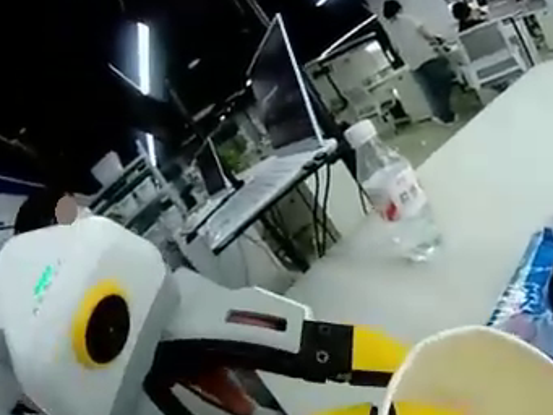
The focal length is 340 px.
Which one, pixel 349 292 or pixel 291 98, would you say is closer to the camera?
pixel 349 292

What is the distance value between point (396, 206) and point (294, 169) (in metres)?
0.235

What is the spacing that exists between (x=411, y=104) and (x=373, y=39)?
1.188 m

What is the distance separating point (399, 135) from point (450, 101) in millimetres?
960

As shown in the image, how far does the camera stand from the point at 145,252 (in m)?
0.113

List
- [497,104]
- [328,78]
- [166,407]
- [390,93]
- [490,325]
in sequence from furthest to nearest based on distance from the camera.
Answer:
[328,78] → [390,93] → [497,104] → [490,325] → [166,407]

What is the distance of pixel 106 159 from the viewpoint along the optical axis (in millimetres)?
4515

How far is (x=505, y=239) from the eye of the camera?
0.306 meters

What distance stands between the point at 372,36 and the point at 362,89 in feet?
2.708

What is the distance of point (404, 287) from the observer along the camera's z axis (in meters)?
0.359

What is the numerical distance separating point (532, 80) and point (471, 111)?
3.007 metres

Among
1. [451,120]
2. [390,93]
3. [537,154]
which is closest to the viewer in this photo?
[537,154]

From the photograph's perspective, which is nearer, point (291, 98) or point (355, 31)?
point (291, 98)

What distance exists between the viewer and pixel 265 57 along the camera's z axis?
0.663m

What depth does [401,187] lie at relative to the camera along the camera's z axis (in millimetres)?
349

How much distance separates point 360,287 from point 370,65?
4.727 meters

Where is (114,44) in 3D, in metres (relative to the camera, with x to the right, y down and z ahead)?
(-1.782, -1.677, 2.986)

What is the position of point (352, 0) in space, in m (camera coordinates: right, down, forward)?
(0.887, -3.078, 4.323)

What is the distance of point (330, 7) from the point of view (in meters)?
4.452

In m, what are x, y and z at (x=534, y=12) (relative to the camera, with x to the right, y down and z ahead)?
(3.543, -3.214, 3.493)

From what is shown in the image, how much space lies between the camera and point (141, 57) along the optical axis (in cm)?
348.7

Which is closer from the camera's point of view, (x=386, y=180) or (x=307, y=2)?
(x=386, y=180)

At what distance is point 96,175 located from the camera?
4.508 meters
